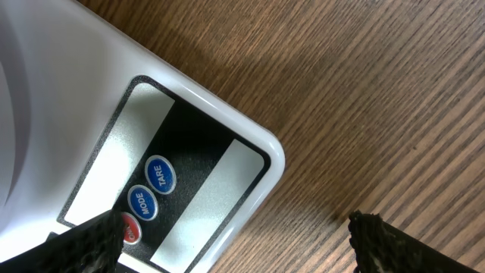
[request] how far left right up down to get on the red button near (x=133, y=228)
Use cm.
[reply] left by 4.2; down by 0.2
[request] How far must you still advance to be level with the scale near (x=133, y=144)? Use cm.
[reply] 0.5
[request] In the left-right direction, how far is the scale near (x=133, y=144) from the fingers? Use cm.
[reply] left by 3.8
